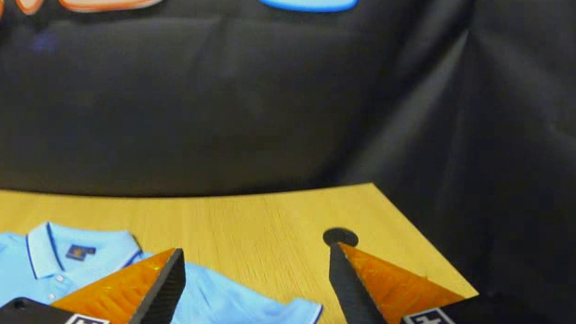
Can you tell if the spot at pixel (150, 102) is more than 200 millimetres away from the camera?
Yes.

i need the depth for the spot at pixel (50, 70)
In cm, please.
27.8 centimetres.

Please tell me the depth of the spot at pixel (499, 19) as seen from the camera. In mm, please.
456 millimetres.

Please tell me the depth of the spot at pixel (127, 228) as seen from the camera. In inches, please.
14.4 inches.

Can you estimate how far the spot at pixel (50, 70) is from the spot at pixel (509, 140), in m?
0.848 metres.

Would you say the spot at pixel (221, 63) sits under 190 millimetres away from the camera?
No.

